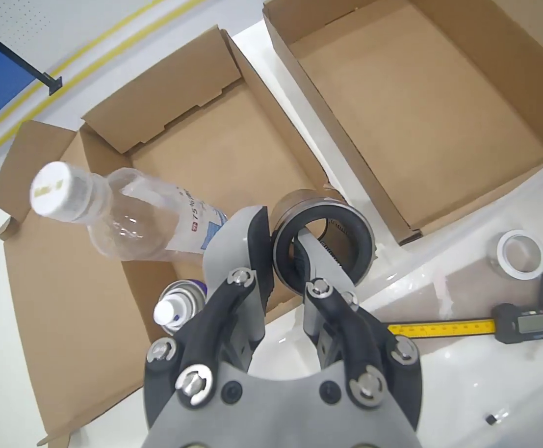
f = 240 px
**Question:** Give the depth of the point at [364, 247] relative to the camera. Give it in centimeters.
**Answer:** That's 12.9 cm.

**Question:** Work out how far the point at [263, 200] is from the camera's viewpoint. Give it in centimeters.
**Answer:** I'd estimate 28.8 cm.

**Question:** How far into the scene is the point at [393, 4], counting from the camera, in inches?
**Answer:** Roughly 12.1 in.

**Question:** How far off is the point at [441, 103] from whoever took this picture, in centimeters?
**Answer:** 26.4 cm or so.

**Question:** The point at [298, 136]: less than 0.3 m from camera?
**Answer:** yes

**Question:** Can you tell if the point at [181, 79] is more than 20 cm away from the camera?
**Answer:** yes

